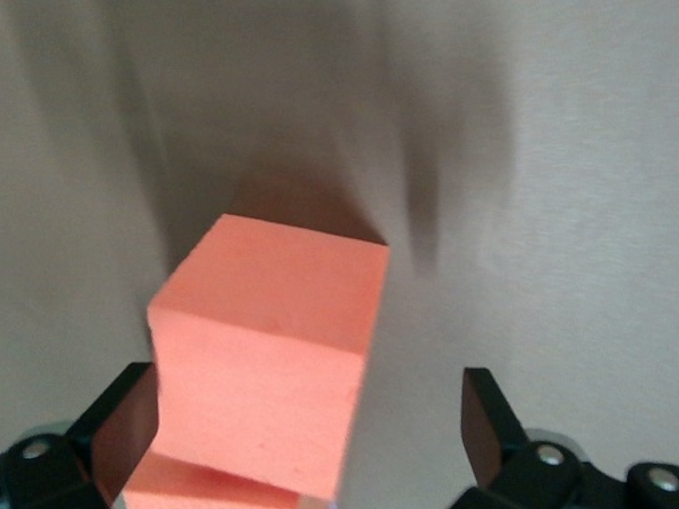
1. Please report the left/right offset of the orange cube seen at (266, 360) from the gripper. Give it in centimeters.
Best guess: 1.0 centimeters to the left.
